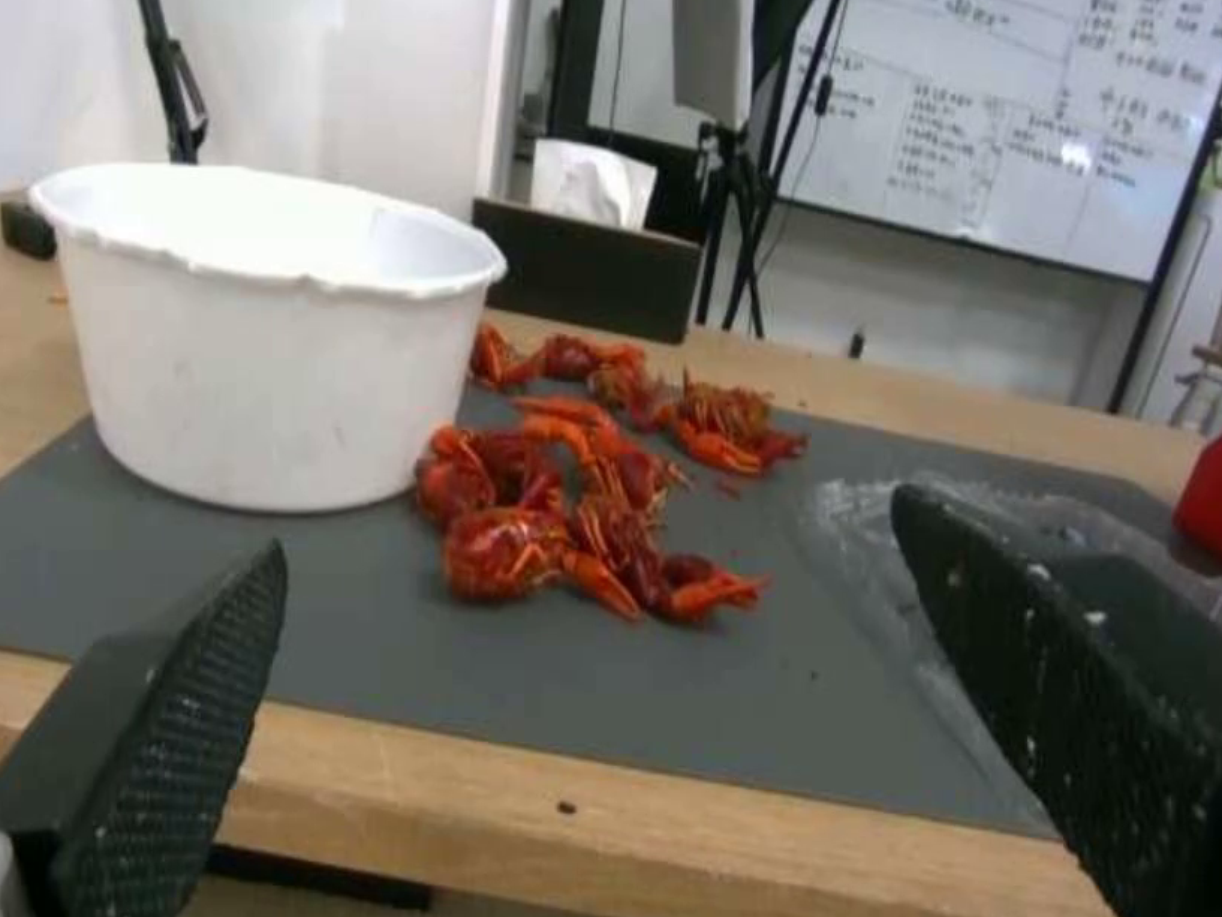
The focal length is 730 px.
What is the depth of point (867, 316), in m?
2.984
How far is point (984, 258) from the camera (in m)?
2.917
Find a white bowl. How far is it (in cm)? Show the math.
Position in the image: (277, 325)
Edge pixels: (71, 310), (463, 375)
Apparent size = sqrt((463 - 71)^2 + (375 - 310)^2) = 397 px
True size: about 17.5 cm
Depth = focal length * true size / apparent size = 730 * 17.5 / 397 = 32.2 cm
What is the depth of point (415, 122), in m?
0.755
